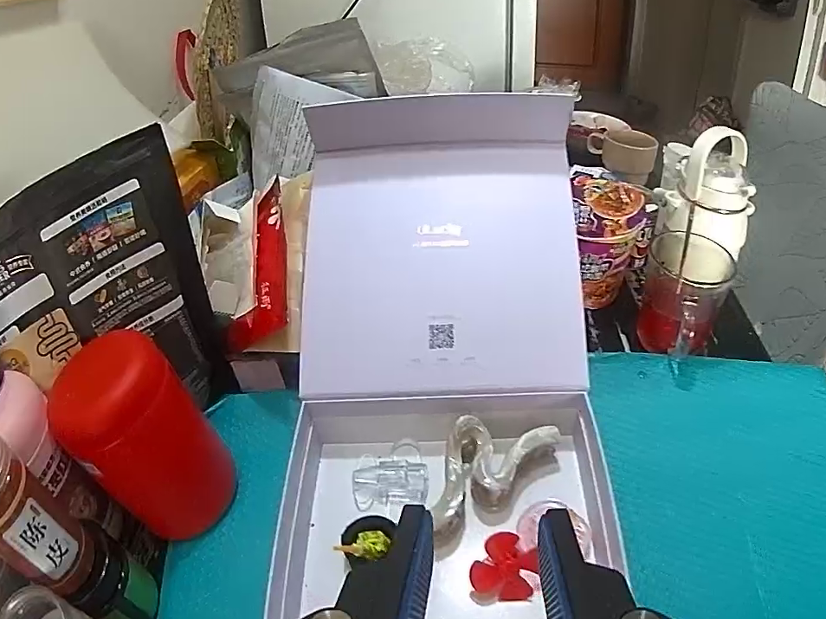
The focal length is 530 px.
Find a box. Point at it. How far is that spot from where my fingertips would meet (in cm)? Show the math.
Where the fingertips would meet: at (478, 522), depth ~ 13.1 cm
Box: at (441, 253), depth ~ 41.1 cm
Forward = object depth - fingertip depth = 41.1 - 13.1 = 28.0 cm
Right of the fingertips ~ -3.0 cm
Down from the fingertips ~ -13.8 cm
Distance = sqrt(forward**2 + right**2 + down**2) = sqrt(28.0**2 + (-3.0)**2 + (-13.8)**2) = 31.4 cm
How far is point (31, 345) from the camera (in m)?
0.29
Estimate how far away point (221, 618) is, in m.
0.33
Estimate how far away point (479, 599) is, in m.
0.34
